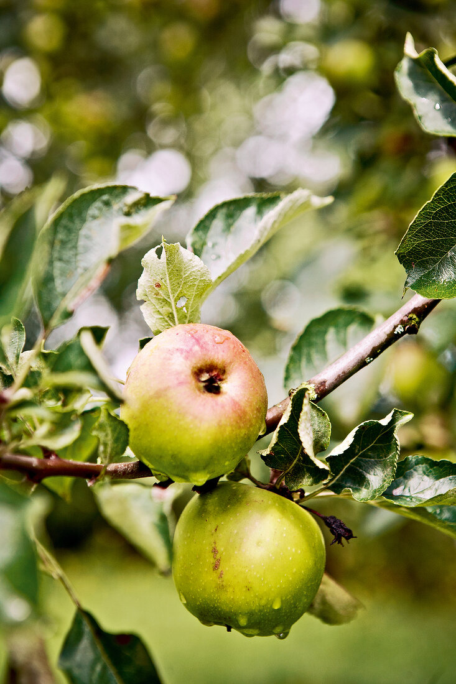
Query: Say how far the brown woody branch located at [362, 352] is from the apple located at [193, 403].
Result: 3.1 in
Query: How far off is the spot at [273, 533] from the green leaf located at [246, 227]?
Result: 5.7 in
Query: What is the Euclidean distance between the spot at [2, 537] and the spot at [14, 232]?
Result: 4.6 in
